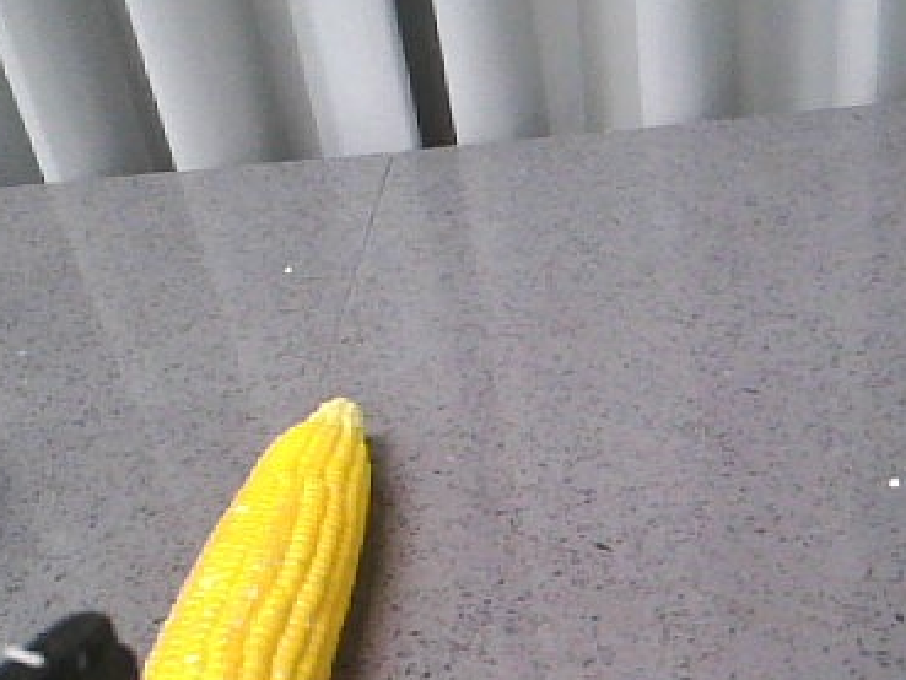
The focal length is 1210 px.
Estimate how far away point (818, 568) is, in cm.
40.1
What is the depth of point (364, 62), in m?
0.726
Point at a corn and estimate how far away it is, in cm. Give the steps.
Position in the image: (261, 622)
Opposite edges: (180, 591), (339, 642)
Span in pixels = sqrt((339 - 180)^2 + (642 - 591)^2) = 167 px
Actual span: about 5.0 cm
Distance = focal length * actual span / span in pixels = 1210 * 5.0 / 167 = 36.2 cm
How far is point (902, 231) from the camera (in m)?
0.577
